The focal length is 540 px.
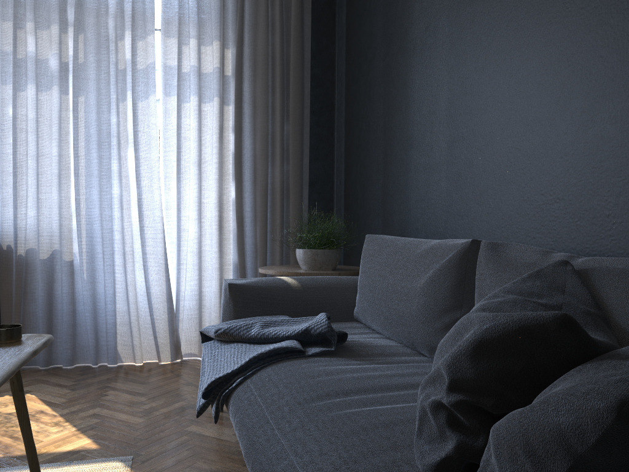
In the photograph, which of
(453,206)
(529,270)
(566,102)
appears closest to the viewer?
(529,270)

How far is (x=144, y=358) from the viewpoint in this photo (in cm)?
331

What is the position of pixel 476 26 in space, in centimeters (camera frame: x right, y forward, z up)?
(62, 209, 84)

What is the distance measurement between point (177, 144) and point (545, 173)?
2.27 m

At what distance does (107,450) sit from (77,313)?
1.43 metres

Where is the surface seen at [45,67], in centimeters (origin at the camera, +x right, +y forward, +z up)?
(-154, 311, 101)

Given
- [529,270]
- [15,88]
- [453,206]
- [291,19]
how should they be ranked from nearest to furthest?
[529,270] → [453,206] → [15,88] → [291,19]

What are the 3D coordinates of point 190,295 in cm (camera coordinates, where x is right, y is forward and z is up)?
(-77, 341, -32)

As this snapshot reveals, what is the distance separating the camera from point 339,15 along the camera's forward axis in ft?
12.2

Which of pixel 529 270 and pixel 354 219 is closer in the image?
pixel 529 270

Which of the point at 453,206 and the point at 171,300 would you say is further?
the point at 171,300

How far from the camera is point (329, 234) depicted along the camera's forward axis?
9.15 feet

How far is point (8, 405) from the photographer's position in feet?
8.17

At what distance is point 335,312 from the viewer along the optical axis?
237 cm

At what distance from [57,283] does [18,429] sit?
3.85 feet

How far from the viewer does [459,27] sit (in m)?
2.21

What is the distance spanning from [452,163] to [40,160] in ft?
7.57

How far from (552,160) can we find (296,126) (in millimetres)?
2077

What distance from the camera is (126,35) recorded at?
10.7ft

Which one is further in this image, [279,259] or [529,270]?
[279,259]

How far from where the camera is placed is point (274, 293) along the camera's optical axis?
233 centimetres

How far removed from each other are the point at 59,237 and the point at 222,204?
3.15 feet

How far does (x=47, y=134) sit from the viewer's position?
10.3 ft
